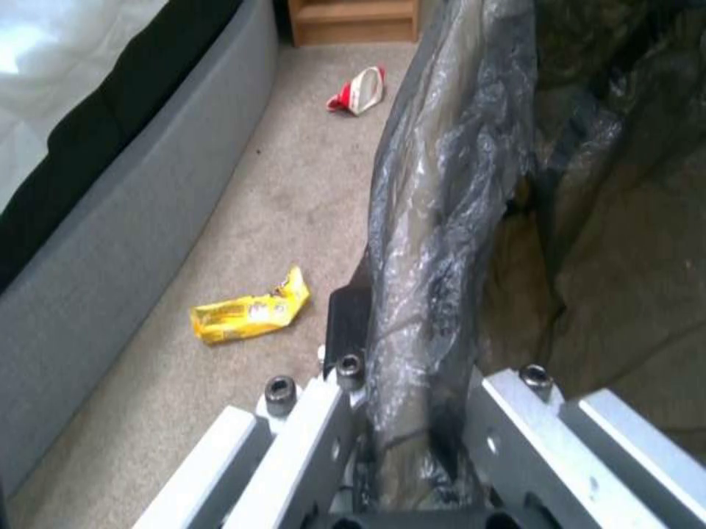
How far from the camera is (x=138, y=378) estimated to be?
1.897 feet

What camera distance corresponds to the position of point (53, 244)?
1.529 ft

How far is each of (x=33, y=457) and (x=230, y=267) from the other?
0.35 m

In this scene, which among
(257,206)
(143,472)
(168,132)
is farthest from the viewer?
(257,206)

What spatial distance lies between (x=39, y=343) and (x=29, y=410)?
73 millimetres

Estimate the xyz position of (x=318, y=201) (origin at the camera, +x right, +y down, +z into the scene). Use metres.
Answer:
(-0.071, -0.107, 0.755)

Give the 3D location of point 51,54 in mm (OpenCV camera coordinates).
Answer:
(-320, -172, 376)

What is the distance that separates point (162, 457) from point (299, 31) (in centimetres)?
102.2

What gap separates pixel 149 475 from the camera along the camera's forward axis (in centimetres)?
49.7

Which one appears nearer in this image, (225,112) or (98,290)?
(98,290)

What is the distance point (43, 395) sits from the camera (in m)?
0.48

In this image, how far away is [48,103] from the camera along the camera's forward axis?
0.41 metres

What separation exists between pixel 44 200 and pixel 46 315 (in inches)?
4.38

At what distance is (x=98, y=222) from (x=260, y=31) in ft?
1.92

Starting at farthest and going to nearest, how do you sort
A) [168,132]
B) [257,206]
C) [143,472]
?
[257,206]
[168,132]
[143,472]

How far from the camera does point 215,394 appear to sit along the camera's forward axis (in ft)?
1.80

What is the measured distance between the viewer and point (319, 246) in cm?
68.8

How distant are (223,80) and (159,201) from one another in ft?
0.86

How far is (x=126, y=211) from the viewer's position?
0.56 metres

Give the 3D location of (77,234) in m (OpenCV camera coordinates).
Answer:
(-0.378, -0.036, 0.488)

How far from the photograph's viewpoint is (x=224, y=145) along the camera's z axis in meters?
0.79

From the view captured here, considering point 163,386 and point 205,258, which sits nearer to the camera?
point 163,386

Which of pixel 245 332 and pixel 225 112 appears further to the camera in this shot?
pixel 225 112
